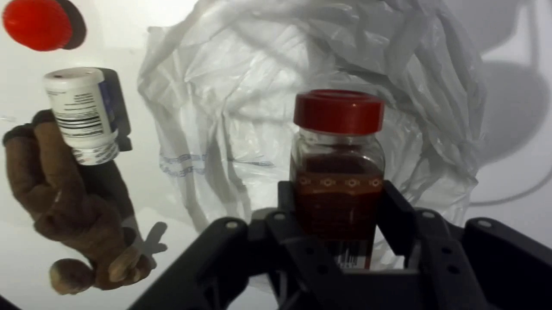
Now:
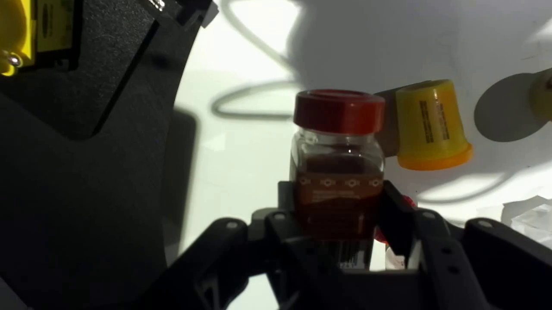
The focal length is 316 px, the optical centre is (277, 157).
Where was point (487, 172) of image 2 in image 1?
out of view
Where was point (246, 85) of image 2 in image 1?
out of view
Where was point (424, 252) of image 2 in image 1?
on the gripper
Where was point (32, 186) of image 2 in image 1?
out of view
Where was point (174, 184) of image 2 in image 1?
out of view
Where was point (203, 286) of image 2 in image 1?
on the gripper
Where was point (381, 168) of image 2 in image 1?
moved
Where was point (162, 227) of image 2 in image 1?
out of view
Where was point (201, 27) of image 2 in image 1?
out of view
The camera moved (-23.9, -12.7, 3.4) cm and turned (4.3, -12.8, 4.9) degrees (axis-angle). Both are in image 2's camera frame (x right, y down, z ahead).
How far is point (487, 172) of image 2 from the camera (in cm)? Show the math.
Match in image 1: out of view, so can't triangulate
Estimated depth ≈ 26.2 cm
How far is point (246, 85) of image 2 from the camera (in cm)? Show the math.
Match in image 1: out of view, so can't triangulate
Estimated depth ≈ 26.2 cm
